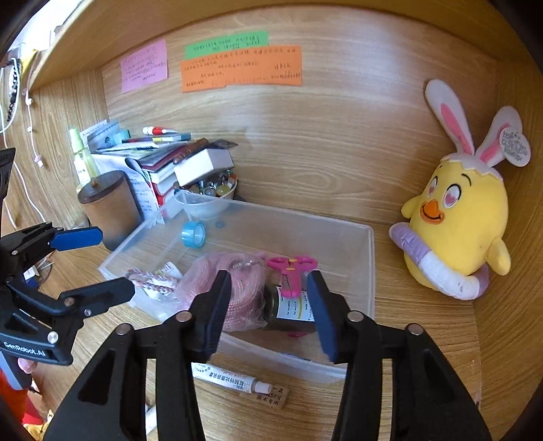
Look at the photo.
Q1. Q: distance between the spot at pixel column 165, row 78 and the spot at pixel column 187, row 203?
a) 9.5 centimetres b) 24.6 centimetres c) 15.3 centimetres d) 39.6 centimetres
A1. b

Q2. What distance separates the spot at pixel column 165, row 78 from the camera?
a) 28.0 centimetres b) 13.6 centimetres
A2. a

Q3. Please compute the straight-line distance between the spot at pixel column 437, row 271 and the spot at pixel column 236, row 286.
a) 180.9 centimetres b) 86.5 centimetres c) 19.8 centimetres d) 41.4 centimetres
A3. c

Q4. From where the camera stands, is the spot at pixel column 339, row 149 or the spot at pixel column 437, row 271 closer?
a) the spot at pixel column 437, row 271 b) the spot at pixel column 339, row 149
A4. a

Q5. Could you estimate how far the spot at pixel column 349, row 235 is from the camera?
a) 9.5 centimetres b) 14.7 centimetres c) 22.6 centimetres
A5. c

